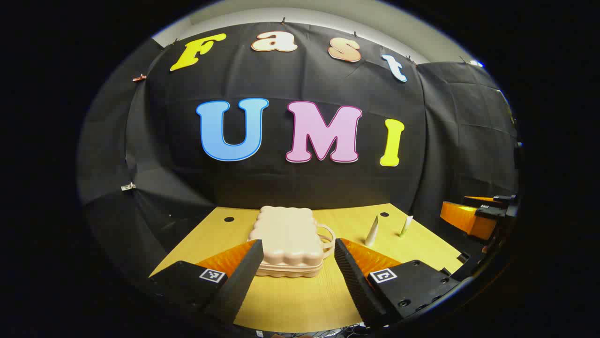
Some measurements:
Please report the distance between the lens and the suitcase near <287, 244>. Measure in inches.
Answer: Approx. 14.2 in.
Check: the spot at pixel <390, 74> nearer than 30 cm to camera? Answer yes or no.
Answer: No.
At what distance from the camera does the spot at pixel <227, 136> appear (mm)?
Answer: Approx. 588 mm.
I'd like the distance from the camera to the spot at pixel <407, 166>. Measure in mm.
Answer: Approx. 775 mm.
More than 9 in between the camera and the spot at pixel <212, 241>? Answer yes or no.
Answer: Yes.
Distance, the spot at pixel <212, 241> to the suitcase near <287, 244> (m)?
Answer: Approx. 0.363 m.
